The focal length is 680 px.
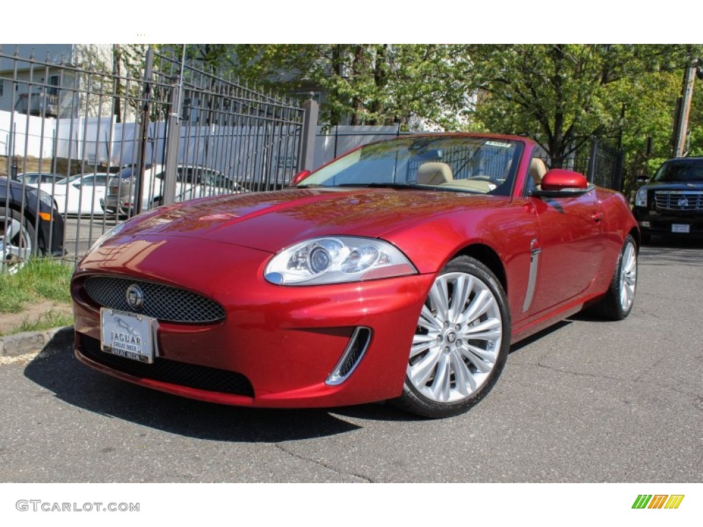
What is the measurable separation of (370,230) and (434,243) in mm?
310

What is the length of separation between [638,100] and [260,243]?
14273mm

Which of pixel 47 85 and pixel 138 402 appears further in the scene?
pixel 47 85

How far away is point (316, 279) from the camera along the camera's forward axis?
269 cm

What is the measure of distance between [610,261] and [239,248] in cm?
323

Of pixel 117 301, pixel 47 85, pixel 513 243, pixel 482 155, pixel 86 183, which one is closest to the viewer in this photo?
pixel 117 301

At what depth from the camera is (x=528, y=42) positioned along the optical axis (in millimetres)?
13508

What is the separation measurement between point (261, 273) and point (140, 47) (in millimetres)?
22250

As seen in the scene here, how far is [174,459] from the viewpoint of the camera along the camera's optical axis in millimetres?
2637

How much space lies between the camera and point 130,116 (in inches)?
1125

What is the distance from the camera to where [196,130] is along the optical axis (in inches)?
285

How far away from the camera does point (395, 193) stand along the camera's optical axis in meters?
3.84

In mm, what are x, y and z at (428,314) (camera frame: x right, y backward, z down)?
(338, -2982, 226)

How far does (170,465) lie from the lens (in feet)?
8.46

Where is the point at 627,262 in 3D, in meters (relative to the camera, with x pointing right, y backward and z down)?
(2.26, -5.53, -0.01)

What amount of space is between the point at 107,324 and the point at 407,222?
139 centimetres

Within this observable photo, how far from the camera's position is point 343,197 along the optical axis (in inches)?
142

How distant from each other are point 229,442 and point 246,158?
5.61 m

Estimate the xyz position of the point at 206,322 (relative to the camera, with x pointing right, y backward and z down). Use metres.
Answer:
(-0.57, -2.69, 0.23)

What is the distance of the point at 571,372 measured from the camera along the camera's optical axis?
3967 millimetres

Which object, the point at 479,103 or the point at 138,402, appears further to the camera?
the point at 479,103

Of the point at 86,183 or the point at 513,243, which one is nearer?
the point at 513,243

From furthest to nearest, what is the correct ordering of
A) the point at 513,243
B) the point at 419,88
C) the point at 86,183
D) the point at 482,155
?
1. the point at 419,88
2. the point at 86,183
3. the point at 482,155
4. the point at 513,243
